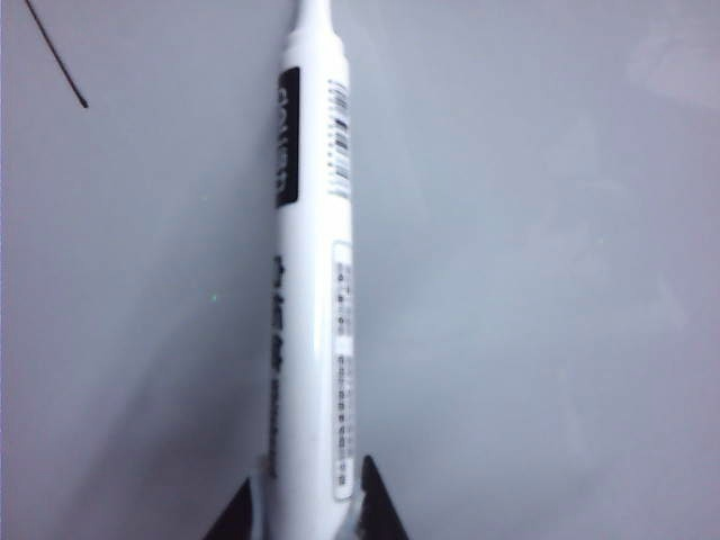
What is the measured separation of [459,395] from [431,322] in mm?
23

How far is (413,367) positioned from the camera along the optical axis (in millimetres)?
148

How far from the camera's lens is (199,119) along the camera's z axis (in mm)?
141

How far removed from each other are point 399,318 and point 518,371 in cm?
3.7

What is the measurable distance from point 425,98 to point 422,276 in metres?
0.049

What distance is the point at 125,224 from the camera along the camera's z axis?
5.48 inches

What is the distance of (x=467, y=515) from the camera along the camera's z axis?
5.97 inches

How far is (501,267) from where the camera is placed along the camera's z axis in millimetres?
145

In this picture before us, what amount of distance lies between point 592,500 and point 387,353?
74 millimetres

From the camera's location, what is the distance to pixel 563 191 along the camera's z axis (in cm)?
14.3

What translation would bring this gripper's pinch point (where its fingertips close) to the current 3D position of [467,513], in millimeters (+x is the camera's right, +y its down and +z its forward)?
(39, 35, 56)

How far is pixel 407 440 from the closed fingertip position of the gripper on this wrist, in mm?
60

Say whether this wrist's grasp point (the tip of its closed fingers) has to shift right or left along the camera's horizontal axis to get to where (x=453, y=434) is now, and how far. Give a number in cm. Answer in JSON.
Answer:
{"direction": "right", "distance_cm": 3.4}

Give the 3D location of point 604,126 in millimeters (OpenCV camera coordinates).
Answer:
(66, -39, 141)

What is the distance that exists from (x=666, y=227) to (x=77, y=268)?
162 millimetres

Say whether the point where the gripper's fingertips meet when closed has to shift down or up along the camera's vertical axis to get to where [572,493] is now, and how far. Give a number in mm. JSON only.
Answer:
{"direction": "down", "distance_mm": 29}

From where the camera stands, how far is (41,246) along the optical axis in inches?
5.45

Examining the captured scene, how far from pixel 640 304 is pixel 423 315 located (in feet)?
0.201

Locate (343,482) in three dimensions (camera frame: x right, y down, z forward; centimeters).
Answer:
(-0.4, 3.4, 8.2)

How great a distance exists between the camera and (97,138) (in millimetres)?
139

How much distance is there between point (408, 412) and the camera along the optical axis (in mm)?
149

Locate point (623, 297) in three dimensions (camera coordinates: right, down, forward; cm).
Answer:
(7.3, 0.8, 14.6)
